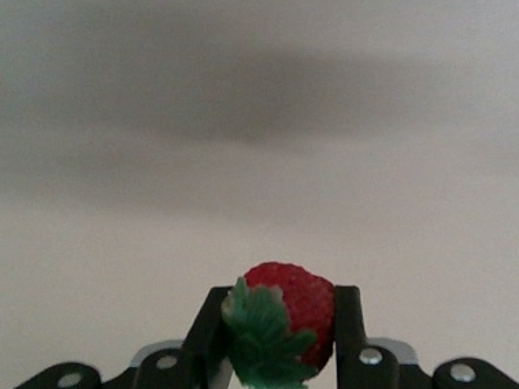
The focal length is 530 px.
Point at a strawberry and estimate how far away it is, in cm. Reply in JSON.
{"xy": [277, 310], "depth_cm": 12.9}
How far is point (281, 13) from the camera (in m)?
0.237
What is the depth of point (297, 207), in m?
0.294
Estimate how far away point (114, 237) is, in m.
0.319
